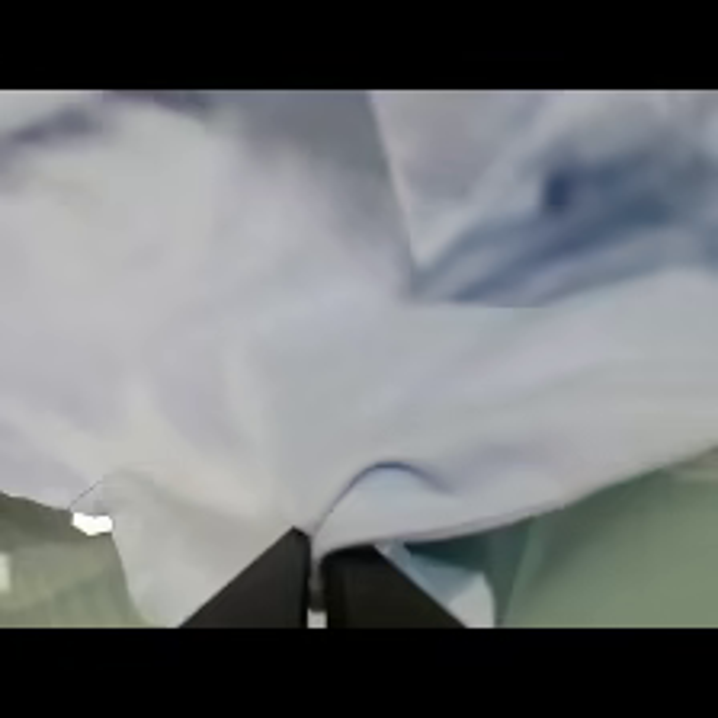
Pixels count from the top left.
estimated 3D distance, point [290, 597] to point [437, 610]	2.9 cm
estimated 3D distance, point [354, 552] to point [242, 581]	3.1 cm
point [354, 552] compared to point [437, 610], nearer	point [437, 610]
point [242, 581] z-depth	15.1 cm
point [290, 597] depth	14.5 cm
